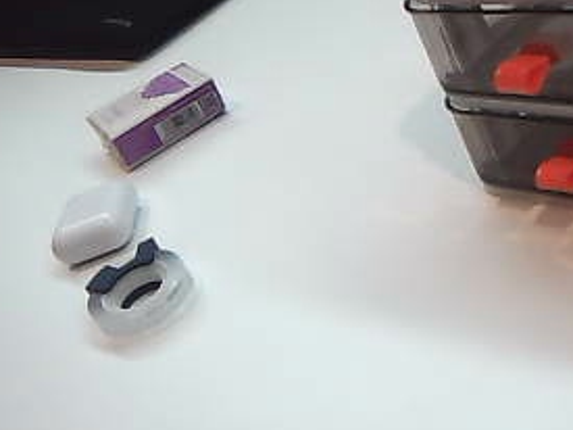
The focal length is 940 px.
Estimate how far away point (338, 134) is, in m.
0.536
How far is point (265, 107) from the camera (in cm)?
59.9
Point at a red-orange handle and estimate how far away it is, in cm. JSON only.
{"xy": [521, 69], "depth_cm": 34.9}
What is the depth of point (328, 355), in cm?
38.3
